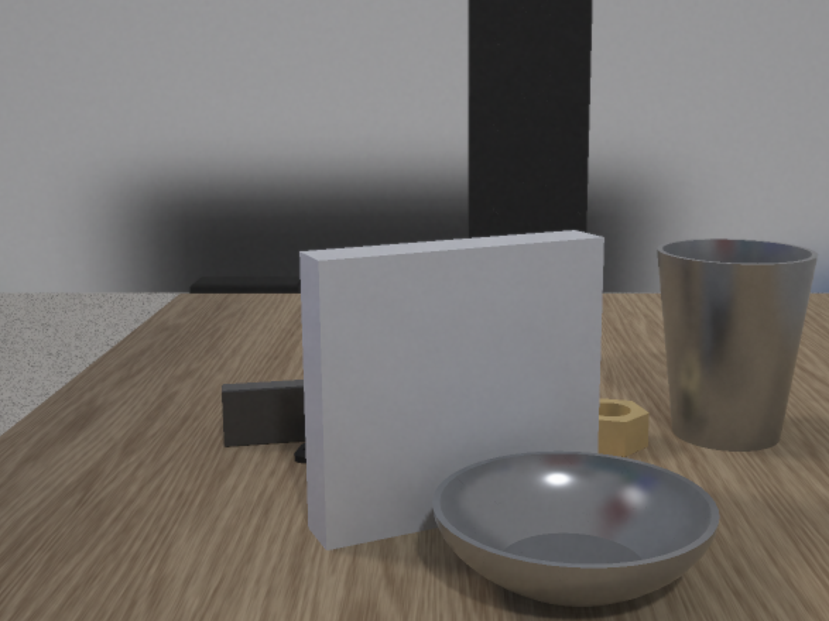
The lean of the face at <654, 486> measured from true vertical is 25 deg.
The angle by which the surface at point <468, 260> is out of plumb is 0 deg.
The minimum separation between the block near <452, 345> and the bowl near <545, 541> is 0.4 inches.
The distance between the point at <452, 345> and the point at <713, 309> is 6.6 inches.
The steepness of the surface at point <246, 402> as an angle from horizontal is 90 deg.
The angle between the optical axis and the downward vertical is 77 deg.
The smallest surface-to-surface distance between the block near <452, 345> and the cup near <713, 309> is 3.0 inches.
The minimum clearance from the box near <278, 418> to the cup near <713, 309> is 7.4 inches.
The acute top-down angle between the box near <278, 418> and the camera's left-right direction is 10 deg.
